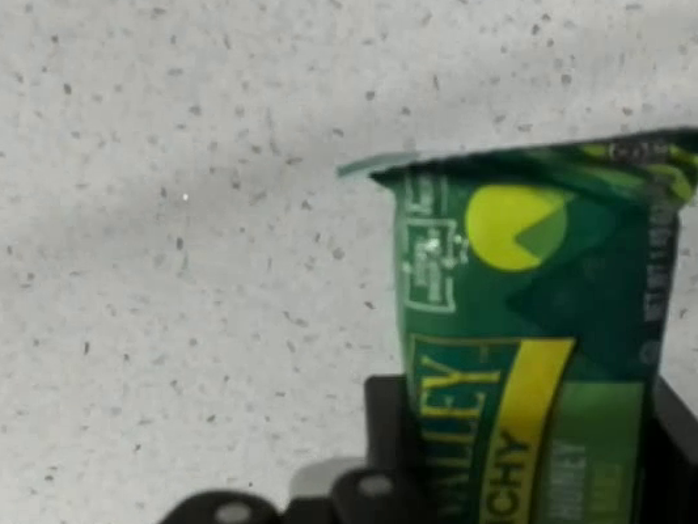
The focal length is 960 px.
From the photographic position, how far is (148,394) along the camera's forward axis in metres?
0.265

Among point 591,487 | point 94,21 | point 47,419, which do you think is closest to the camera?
point 591,487

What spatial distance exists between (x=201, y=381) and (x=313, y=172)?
0.067 metres

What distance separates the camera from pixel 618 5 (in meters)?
0.236

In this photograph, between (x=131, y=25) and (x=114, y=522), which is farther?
(x=114, y=522)

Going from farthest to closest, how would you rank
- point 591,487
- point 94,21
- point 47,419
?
1. point 47,419
2. point 94,21
3. point 591,487

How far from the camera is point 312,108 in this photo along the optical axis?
241mm

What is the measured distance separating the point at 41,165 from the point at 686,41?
16.3 cm

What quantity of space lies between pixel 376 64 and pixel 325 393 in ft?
0.296

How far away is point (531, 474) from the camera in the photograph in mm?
144

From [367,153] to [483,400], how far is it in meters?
0.115

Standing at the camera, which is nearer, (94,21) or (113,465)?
(94,21)

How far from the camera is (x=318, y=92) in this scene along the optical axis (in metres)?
0.240

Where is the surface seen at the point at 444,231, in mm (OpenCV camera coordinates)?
(14, -4, 138)

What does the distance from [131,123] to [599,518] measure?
0.501 ft

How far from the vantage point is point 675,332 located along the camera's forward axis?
263mm

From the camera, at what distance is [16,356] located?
0.854 ft

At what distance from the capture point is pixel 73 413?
266mm

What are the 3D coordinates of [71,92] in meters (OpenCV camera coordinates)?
(-0.068, -0.042, 0.239)

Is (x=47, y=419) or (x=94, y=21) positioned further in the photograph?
(x=47, y=419)

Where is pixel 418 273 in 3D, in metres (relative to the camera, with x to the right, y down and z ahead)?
(0.010, 0.002, 0.141)

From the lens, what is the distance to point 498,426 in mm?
143
